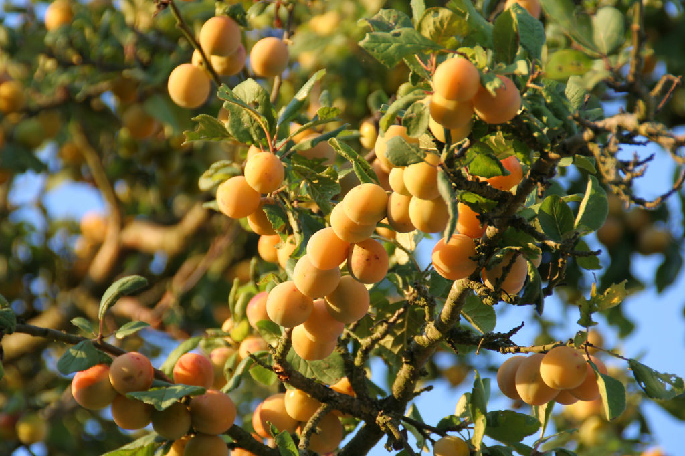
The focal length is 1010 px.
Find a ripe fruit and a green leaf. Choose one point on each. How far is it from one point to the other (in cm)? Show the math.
Ripe fruit: pixel (498, 103), depth ≈ 58.8 cm
Green leaf: pixel (397, 45), depth ≈ 61.3 cm
Gap across the image ≈ 6.9 cm
Depth gap = 61.3 - 58.8 = 2.5 cm
Straight-line distance = sqrt(gap across the image^2 + depth gap^2) = sqrt(6.9^2 + 2.5^2) = 7.3 cm
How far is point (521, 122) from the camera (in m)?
0.614
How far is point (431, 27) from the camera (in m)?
0.629
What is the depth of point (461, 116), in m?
0.601
